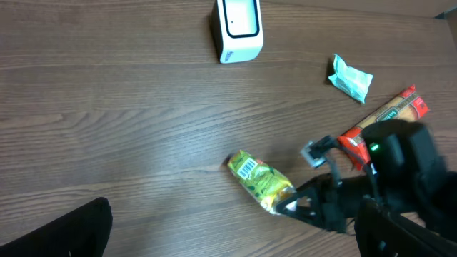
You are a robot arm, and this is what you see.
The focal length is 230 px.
Question: Find: distance between gripper tips and the barcode. Measure in centimetres.
Answer: ~31.5 cm.

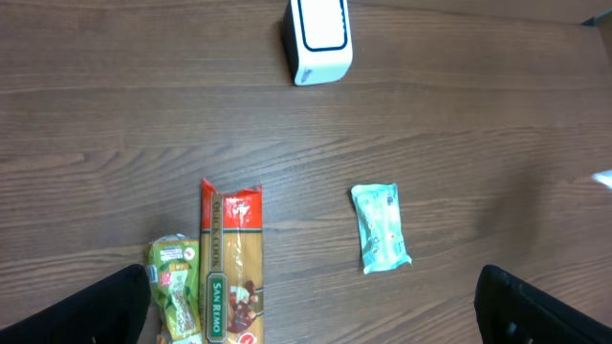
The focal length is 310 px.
Question: Find: distance between gripper tips and the packet at x=385, y=256. Measure in centimetres.
Answer: ~40.7 cm.

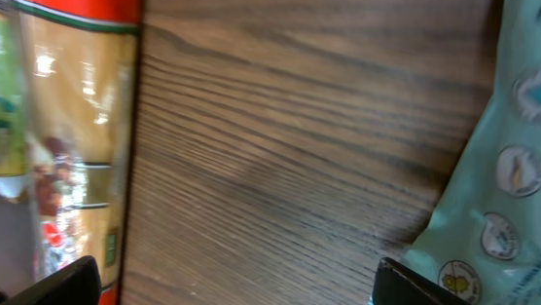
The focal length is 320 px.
Question: Find: distance between gripper tips and the packet at x=479, y=252. Measure in centimetres.
Answer: ~8.8 cm.

